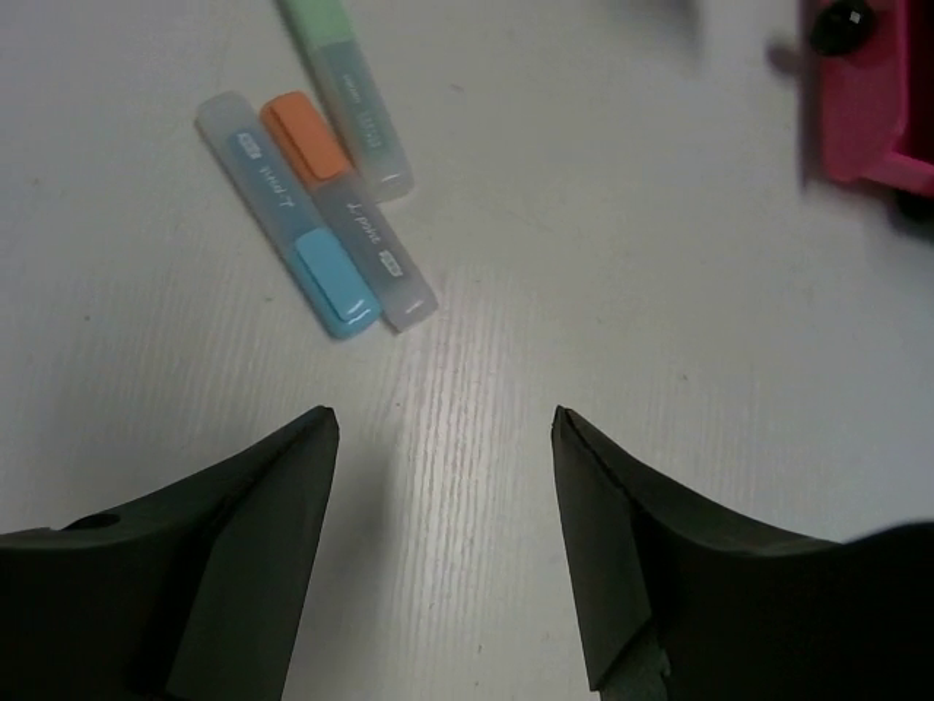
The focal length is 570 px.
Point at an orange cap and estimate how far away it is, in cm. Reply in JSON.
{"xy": [299, 130], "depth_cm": 24.7}
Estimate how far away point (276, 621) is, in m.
0.105
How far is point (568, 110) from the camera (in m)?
0.305
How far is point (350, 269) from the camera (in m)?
0.244
